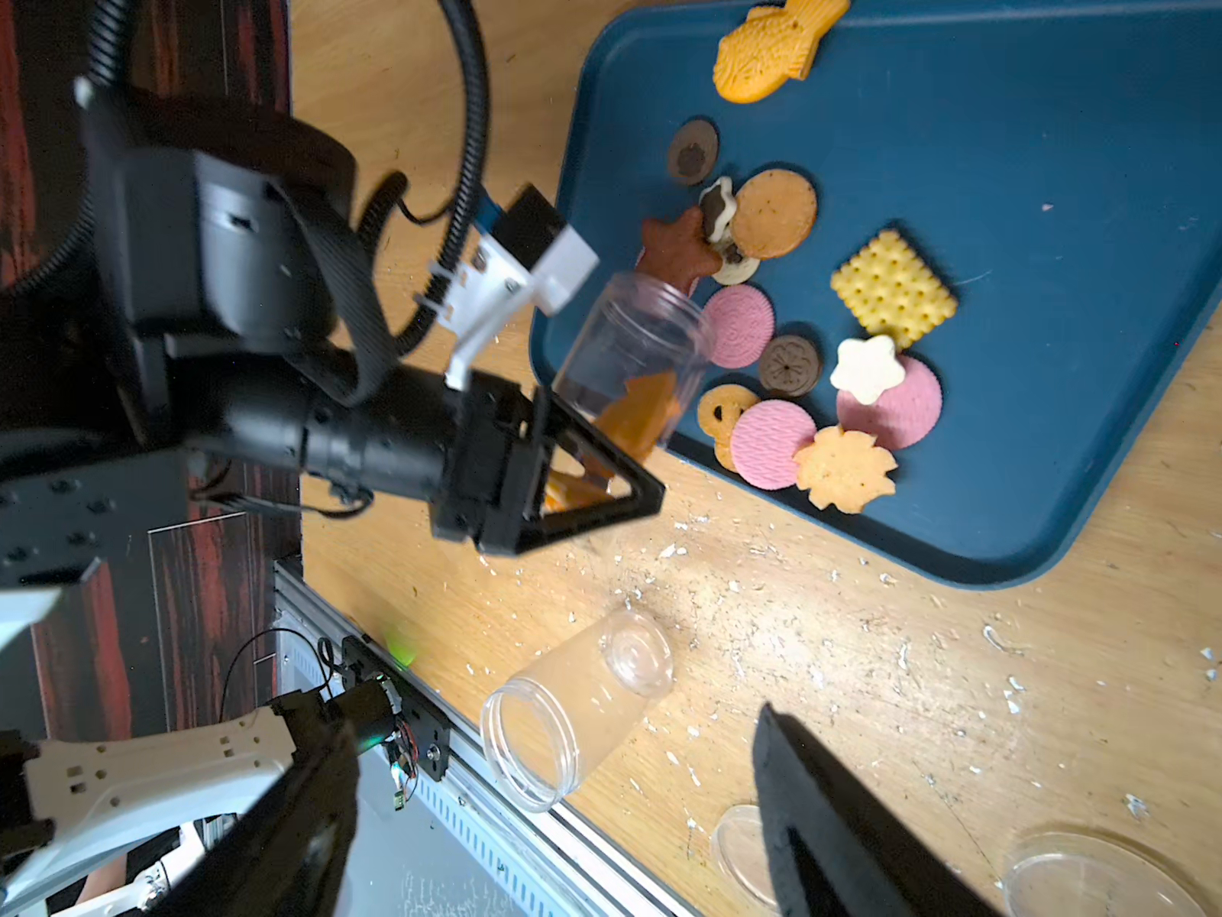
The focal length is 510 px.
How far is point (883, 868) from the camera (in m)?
0.062
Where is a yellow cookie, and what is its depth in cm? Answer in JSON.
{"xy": [843, 463], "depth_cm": 24.9}
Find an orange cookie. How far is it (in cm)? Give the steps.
Position in the image: (772, 224)
Opposite edges: (737, 206), (813, 222)
Span in the image = sqrt((813 - 737)^2 + (222 - 206)^2) = 78 px
True span: about 3.8 cm
Distance = focal length * true span / span in the image = 510 * 3.8 / 78 = 24.8 cm
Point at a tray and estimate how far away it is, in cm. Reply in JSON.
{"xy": [1057, 138], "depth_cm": 20.0}
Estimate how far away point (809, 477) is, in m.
0.259
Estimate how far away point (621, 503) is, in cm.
22.1
